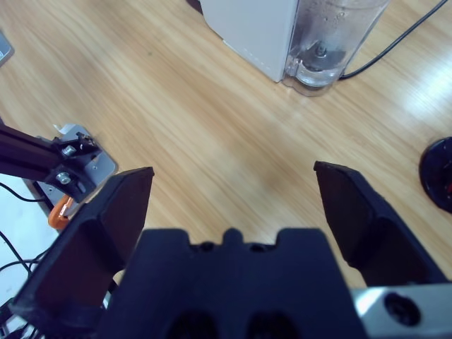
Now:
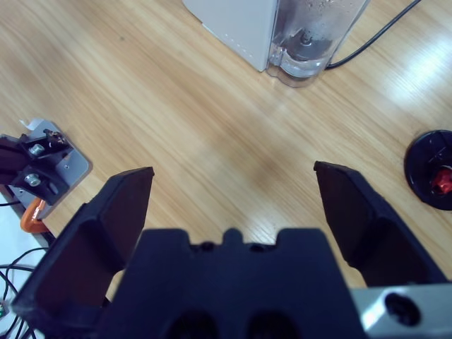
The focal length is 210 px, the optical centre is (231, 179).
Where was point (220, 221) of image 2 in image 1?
[236, 222]
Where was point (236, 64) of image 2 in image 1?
[254, 76]
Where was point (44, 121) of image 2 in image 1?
[76, 125]
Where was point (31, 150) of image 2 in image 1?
[64, 151]
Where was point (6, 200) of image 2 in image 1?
[34, 197]
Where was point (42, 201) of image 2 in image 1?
[69, 199]
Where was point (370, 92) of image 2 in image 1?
[383, 101]
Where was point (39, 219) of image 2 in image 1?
[66, 216]
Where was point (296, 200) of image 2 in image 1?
[311, 203]
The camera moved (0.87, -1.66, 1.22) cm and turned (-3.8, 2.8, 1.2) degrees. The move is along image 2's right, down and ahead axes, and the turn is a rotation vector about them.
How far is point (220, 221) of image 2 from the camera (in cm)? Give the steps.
In image 1: (236, 222)
Lens distortion: small
With the camera's turn undone = (236, 222) rotated by (3.8, -2.8, -1.2) degrees = (226, 208)
Shift in y = 208 − 221 = -13 px
Pixels from centre = 208 − 179 = 29 px
Depth = (focal length × move down − pixels from centre × move ahead) ÷ shift = (210 × (-1.66) − 29 × 1.22) ÷ (-13) = (-348.6 − 35.38) ÷ (-13) = -383.98 ÷ (-13) = 29.5 cm
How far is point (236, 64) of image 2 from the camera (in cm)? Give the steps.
In image 1: (254, 76)
Lens distortion: small
With the camera's turn undone = (254, 76) rotated by (3.8, -2.8, -1.2) degrees = (242, 58)
Shift in x = 242 − 236 = 6 px, too small to triangulate
Depth ≈ 31.8 cm
